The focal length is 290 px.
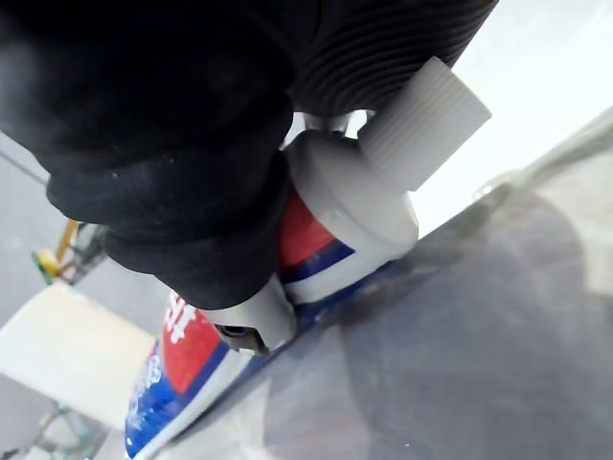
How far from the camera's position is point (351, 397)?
0.090 m

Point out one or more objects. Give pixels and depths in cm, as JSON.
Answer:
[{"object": "white ribbed cap", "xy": [425, 107], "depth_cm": 6.6}]

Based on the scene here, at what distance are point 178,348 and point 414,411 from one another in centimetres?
9.7

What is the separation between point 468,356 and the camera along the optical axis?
2.92 inches

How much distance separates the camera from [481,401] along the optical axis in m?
0.065

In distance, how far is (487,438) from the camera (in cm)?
6.0

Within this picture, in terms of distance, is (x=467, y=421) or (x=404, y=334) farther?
(x=404, y=334)

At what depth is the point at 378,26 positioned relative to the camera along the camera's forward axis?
0.067 meters

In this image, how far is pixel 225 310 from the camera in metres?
0.081

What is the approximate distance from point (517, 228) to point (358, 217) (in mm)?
53

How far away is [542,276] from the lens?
7.6 centimetres

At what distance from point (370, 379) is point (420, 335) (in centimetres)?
2.1

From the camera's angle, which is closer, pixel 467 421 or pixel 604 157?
pixel 467 421

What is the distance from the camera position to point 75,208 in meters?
0.058

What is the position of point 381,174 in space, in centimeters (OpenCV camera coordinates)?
(2.2, -1.7, 7.6)

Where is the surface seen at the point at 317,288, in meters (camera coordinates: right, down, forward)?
(0.006, 0.016, 0.094)

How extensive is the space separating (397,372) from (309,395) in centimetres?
3.4
